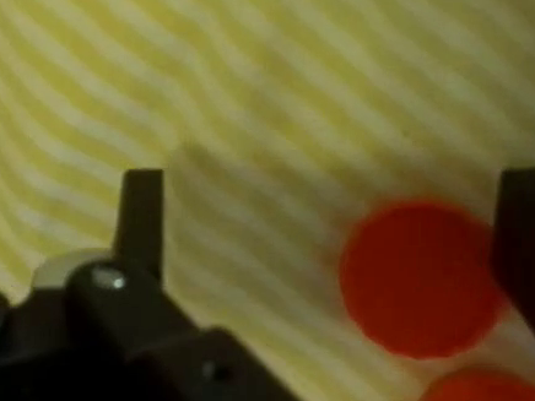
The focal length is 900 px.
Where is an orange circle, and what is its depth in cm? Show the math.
Location: (416, 280)
Edge pixels: (402, 203), (437, 357)
Span in pixels = √((437 - 402)² + (357 - 203)²) = 158 px
Physical span ≈ 3.0 cm
Distance from the camera = focal length · physical span / span in pixels = 900 · 3.0 / 158 = 17.1 cm
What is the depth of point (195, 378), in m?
0.094
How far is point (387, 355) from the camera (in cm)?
18.1
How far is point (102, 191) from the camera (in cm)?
19.1
